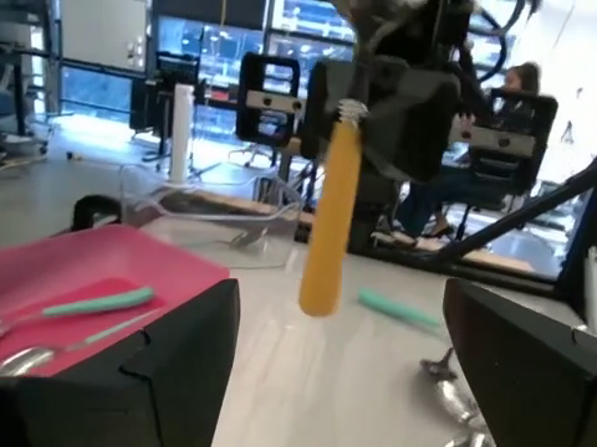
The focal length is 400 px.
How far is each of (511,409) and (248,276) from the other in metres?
0.499

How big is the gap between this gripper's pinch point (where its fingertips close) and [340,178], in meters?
0.075

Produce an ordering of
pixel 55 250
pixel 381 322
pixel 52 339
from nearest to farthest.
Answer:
pixel 52 339
pixel 55 250
pixel 381 322

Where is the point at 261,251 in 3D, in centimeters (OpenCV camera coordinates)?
(-5.8, 4.4, 63.9)

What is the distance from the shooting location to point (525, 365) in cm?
7.2

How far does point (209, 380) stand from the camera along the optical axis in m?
0.082

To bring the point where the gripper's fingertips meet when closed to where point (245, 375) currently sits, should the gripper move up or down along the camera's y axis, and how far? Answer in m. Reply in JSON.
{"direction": "down", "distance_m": 0.122}

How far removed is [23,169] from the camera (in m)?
3.327

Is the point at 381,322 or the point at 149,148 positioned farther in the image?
the point at 149,148

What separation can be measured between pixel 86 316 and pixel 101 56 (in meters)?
4.845

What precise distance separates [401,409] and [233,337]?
320 millimetres

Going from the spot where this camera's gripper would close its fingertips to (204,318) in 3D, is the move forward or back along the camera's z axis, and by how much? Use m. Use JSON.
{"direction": "back", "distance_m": 0.029}

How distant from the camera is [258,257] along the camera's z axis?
626 mm

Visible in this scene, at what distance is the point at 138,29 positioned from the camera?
14.190 feet

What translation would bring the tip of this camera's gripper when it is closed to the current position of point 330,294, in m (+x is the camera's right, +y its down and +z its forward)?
(0.003, 0.013, 0.078)

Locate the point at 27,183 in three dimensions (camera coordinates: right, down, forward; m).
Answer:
(-2.028, -0.303, 3.038)

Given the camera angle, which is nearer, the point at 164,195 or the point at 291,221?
the point at 291,221

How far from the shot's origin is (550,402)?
66 millimetres

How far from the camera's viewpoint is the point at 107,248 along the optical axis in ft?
1.585

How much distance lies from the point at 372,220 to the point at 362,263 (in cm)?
9.2

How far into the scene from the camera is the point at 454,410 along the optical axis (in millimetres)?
359

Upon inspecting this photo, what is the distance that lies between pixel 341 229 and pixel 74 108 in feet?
17.380

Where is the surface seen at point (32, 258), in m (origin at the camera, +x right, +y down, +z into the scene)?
(-0.274, 0.037, 0.418)

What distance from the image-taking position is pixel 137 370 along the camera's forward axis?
6.0 cm

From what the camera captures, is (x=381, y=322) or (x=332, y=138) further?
(x=381, y=322)

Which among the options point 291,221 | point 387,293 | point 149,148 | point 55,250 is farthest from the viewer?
point 149,148

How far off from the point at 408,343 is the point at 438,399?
89 millimetres
